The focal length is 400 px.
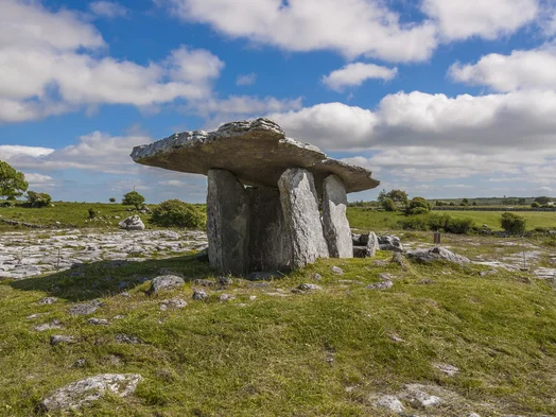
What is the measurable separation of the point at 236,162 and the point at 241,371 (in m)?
7.71

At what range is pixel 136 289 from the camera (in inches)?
387

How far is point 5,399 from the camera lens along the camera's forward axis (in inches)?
193

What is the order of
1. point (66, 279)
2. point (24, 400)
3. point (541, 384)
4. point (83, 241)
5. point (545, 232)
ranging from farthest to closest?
point (545, 232) → point (83, 241) → point (66, 279) → point (541, 384) → point (24, 400)

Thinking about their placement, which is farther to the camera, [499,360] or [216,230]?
[216,230]

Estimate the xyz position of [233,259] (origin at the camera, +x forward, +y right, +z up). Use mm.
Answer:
(13316, -1469, -1692)

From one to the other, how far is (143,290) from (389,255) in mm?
9886

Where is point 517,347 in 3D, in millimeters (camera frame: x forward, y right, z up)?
(7113, 4140, -2408)

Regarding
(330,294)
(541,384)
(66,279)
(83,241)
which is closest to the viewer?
(541,384)

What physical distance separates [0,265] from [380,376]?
14.3m

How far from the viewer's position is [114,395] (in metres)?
4.96

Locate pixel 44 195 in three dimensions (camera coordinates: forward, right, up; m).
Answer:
(50.00, -29.69, 1.62)

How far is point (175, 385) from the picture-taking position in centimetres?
538

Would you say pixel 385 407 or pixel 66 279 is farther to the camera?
pixel 66 279

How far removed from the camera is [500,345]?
23.3ft

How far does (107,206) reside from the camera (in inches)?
2117

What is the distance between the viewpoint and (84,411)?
182 inches

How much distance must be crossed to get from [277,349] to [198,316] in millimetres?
1748

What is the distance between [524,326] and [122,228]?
109 ft

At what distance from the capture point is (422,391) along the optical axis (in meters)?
5.60

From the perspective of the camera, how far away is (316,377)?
581 cm

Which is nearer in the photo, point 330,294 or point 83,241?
point 330,294

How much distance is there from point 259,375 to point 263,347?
82 centimetres
